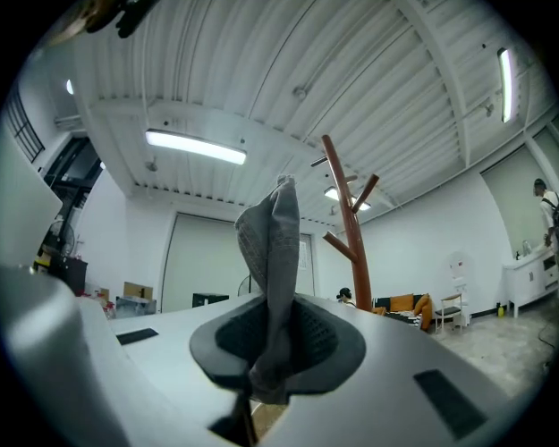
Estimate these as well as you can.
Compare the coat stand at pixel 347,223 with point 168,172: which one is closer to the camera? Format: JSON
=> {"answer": "coat stand at pixel 347,223"}
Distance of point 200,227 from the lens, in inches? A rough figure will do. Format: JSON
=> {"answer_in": 134}
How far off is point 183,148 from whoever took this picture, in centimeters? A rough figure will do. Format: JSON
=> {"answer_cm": 151}
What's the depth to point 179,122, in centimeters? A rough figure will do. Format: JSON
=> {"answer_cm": 149}
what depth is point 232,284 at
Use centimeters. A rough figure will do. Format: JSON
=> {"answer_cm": 330}
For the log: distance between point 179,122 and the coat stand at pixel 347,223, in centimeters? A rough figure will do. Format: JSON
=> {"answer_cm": 255}
